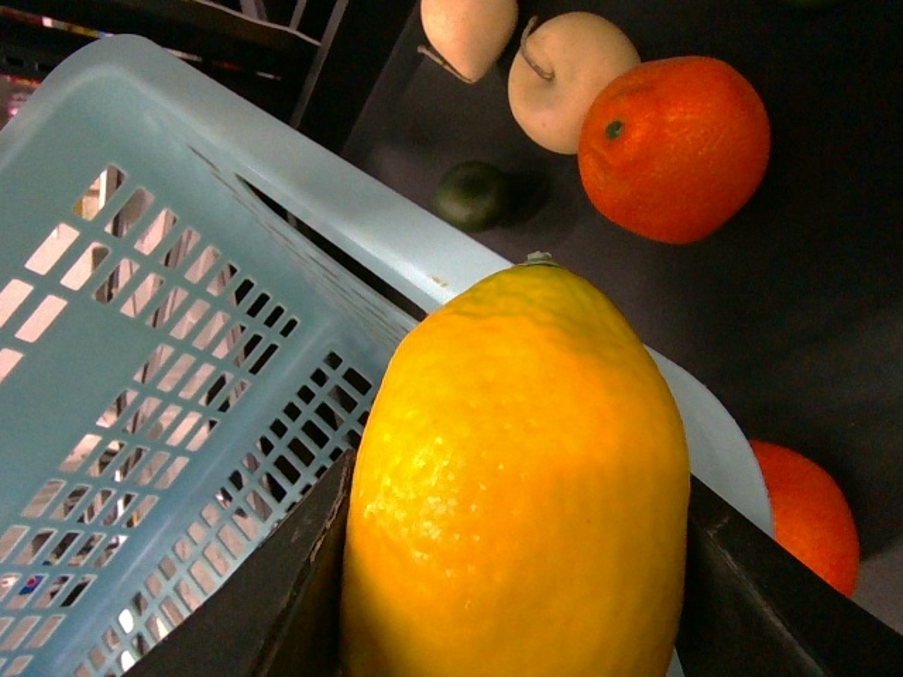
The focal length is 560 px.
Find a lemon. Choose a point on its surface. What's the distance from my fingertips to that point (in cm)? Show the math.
Where the fingertips would meet: pixel (495, 471), depth ≈ 10.0 cm
Lemon: pixel (515, 546), depth ≈ 6.4 cm
Ahead = object depth - fingertip depth = 6.4 - 10.0 = -3.6 cm
Right of the fingertips ≈ 0.0 cm
Down from the fingertips ≈ 0.1 cm
Distance = √(ahead² + right² + down²) = √((-3.6)² + 0.0² + 0.1²) = 3.6 cm
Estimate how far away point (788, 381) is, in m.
0.31
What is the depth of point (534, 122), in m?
0.37
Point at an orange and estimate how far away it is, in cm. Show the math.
Location: (675, 134)
Edge pixels: (610, 83), (737, 210)
Span in pixels = √((737 - 610)² + (210 - 83)²) = 180 px
True span ≈ 9.5 cm
Depth = focal length · true span / span in pixels = 560 · 9.5 / 180 = 29.6 cm
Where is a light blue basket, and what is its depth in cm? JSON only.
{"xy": [192, 356], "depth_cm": 29.6}
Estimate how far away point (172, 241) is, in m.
0.25
